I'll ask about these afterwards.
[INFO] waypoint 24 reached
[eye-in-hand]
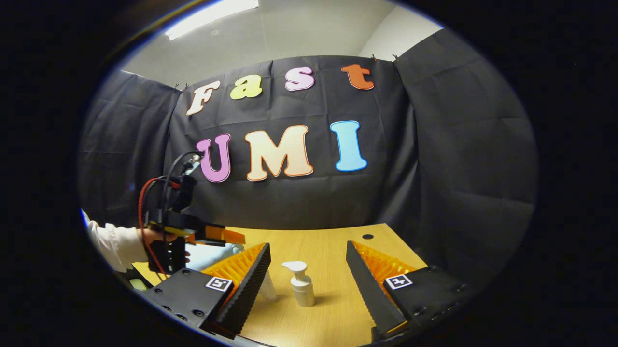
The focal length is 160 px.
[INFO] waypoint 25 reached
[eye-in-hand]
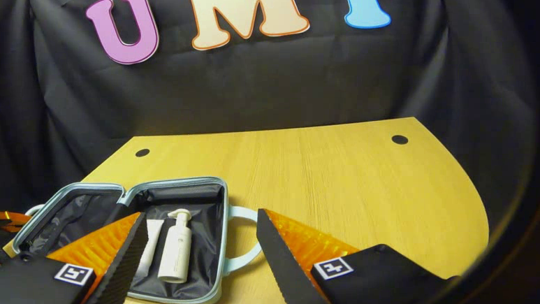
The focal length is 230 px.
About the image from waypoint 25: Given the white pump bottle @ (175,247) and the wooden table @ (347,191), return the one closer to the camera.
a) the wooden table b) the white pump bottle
b
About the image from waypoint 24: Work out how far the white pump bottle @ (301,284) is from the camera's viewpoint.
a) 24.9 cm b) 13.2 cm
a
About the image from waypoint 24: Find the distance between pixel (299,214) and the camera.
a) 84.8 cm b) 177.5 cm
a
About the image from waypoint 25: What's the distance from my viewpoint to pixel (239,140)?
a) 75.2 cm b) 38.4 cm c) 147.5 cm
a
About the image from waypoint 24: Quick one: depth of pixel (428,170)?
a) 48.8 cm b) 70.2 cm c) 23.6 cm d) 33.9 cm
b
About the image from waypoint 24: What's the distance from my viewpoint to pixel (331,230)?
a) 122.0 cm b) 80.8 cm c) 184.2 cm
b
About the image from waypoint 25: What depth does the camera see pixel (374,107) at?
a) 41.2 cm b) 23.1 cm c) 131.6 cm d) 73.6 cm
d
